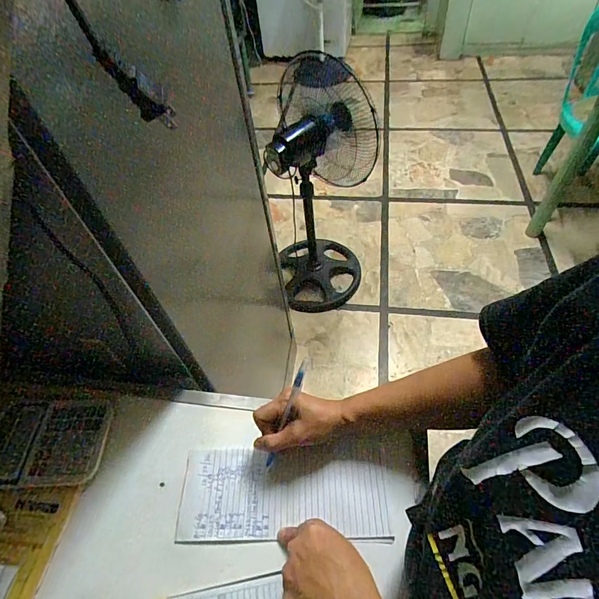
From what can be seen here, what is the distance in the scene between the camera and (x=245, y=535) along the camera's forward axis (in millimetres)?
462

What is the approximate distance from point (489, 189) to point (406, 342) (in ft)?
4.159

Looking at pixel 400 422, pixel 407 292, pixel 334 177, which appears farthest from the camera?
pixel 407 292

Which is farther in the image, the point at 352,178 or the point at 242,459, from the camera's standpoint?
the point at 352,178

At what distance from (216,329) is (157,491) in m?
1.143

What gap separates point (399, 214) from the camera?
85.52 inches

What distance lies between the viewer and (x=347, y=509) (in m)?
0.469

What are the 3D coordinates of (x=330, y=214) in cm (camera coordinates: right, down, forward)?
(19.8, -53.5, 232.9)

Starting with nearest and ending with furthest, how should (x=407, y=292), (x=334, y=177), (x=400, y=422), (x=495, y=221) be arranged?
1. (x=400, y=422)
2. (x=334, y=177)
3. (x=407, y=292)
4. (x=495, y=221)

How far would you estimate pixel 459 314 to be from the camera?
5.471 feet

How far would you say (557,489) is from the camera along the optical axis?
213 millimetres

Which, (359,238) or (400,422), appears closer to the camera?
(400,422)

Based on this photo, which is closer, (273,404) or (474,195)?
(273,404)

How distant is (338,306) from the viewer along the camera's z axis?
1782 millimetres

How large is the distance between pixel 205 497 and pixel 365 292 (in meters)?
1.425

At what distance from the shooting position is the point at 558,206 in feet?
6.525

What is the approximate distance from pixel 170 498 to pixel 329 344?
120.0cm

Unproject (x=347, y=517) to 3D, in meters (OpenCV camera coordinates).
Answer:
(0.059, 0.259, 0.464)

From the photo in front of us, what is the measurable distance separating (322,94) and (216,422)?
4.060 feet

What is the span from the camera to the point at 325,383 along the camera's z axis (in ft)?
4.984

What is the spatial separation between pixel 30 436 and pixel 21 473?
0.045 meters

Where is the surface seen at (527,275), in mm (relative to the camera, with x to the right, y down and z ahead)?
(1093, -118, 1782)

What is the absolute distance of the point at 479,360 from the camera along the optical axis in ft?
1.435
